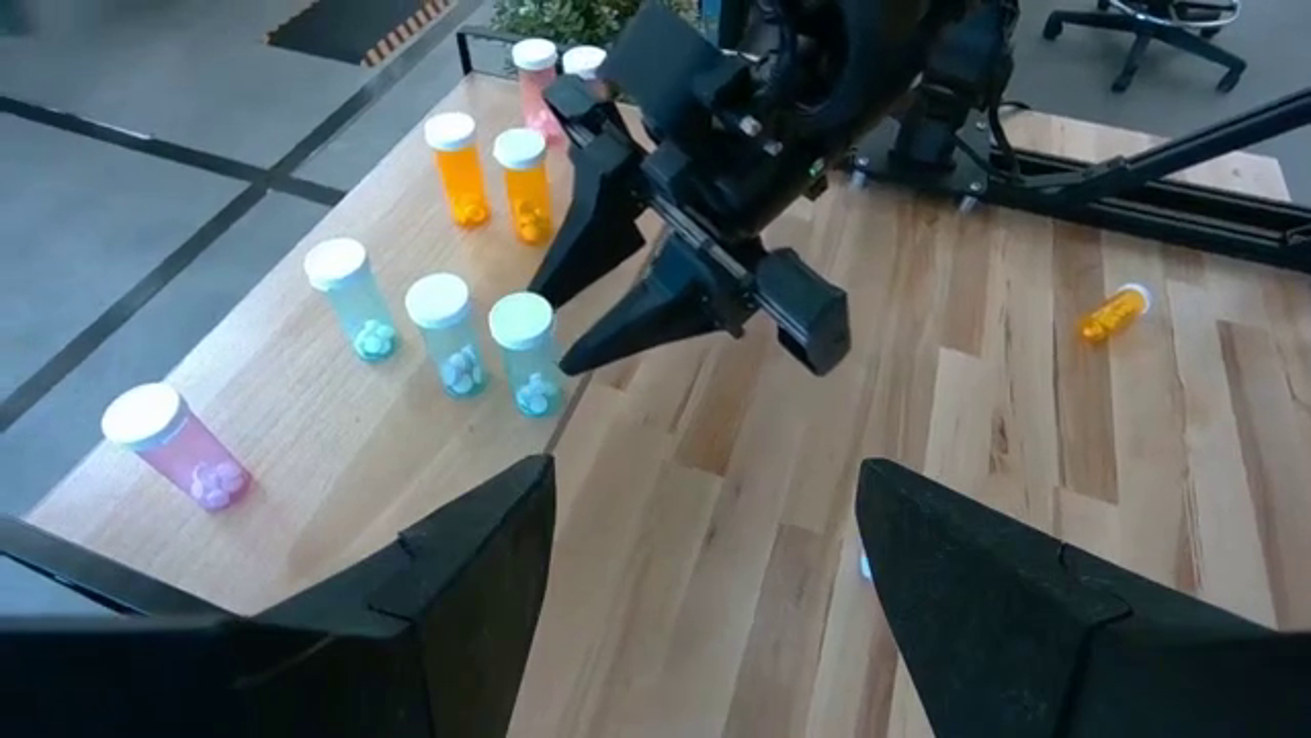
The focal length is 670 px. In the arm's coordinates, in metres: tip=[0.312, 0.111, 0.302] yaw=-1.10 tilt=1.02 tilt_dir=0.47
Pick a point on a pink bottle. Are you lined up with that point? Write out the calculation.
Pink bottle: pixel (152, 427)
Where the gripper would land if lowered vertically: below the picture
Error right in the picture ≈ -0.197 m
Error up in the picture ≈ 0.081 m
Picture right, in the arm's axes = (cos(yaw), sin(yaw)) = (cos(-1.10), sin(-1.10)) = (0.454, -0.891)
Picture up, in the arm's axes = (-sin(yaw), cos(yaw)) = (0.891, 0.454)
Move = error right * picture right + error up * picture up = -0.197 * (0.454, -0.891) + 0.081 * (0.891, 0.454) = (-0.017, 0.212) m
Target = tip + move = (0.312, 0.111) + (-0.017, 0.212) = (0.295, 0.323) m
Distance to move = sqrt((-0.017)^2 + 0.212^2) = 0.213 m
Lined up (within 0.02 m)? 0.213 >= 0.02, so no
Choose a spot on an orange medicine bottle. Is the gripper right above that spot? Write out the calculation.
Orange medicine bottle: pixel (447, 130)
Where the gripper would land if lowered vertically: below the picture
Error right in the picture ≈ -0.125 m
Error up in the picture ≈ 0.269 m
Picture right, in the arm's axes = (cos(yaw), sin(yaw)) = (cos(-1.10), sin(-1.10)) = (0.454, -0.891)
Picture up, in the arm's axes = (-sin(yaw), cos(yaw)) = (0.891, 0.454)
Move = error right * picture right + error up * picture up = -0.125 * (0.454, -0.891) + 0.269 * (0.891, 0.454) = (0.183, 0.234) m
Target = tip + move = (0.312, 0.111) + (0.183, 0.234) = (0.495, 0.345) m
Distance to move = sqrt(0.183^2 + 0.234^2) = 0.297 m
Lined up (within 0.02 m)? 0.297 >= 0.02, so no
